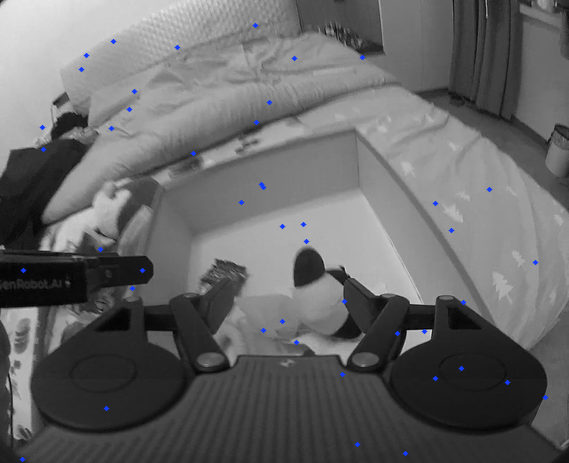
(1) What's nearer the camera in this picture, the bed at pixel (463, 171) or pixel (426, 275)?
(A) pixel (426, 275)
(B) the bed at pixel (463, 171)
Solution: A
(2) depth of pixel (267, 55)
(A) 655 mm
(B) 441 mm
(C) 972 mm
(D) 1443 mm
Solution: C
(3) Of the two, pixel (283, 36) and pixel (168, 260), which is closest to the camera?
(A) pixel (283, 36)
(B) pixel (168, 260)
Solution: B
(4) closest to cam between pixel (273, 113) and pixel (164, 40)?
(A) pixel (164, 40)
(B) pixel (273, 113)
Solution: B
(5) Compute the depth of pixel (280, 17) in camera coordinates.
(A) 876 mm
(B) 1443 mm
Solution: B
